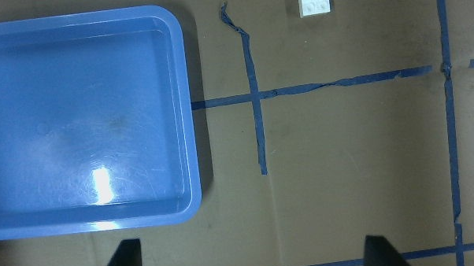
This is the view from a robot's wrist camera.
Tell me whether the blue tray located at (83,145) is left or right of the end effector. Left
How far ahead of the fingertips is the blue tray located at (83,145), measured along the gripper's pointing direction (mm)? ~312mm
